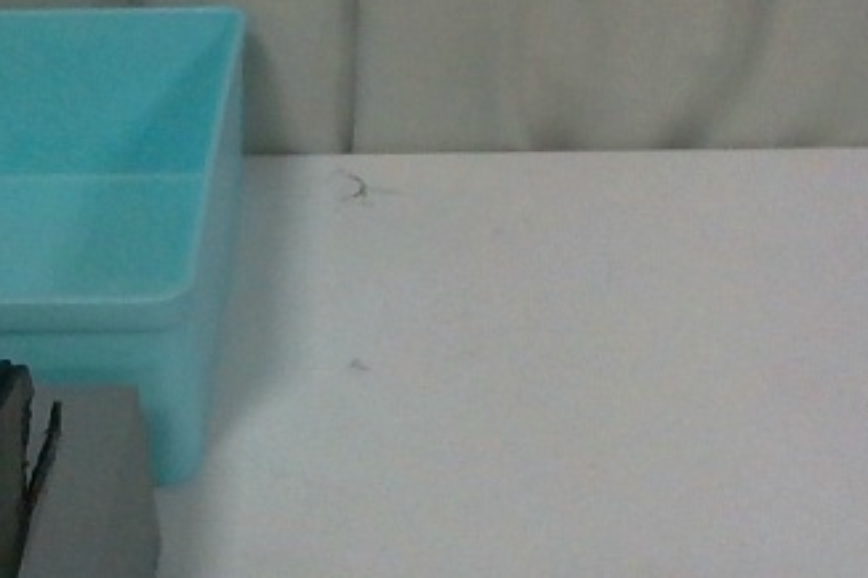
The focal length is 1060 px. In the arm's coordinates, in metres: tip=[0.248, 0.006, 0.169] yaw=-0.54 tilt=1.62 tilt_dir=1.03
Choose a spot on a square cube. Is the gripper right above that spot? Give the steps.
Square cube: pixel (89, 544)
Spot straight below the gripper: below the picture
Gap right in the picture ≈ -0.079 m
Gap up in the picture ≈ 0.130 m
Picture right, in the arm's axes = (cos(yaw), sin(yaw)) = (cos(-0.54), sin(-0.54)) = (0.858, -0.514)
Picture up, in the arm's axes = (-sin(yaw), cos(yaw)) = (0.514, 0.858)
Move = gap right × picture right + gap up × picture up = -0.079 × (0.858, -0.514) + 0.130 × (0.514, 0.858) = (-0.001, 0.152) m
New position = tip + move = (0.248, 0.006) + (-0.001, 0.152) = (0.247, 0.158) m
Distance to move = √((-0.001)² + 0.152²) = 0.152 m
Lined up (within 0.02 m)? 0.152 ≥ 0.02, so no
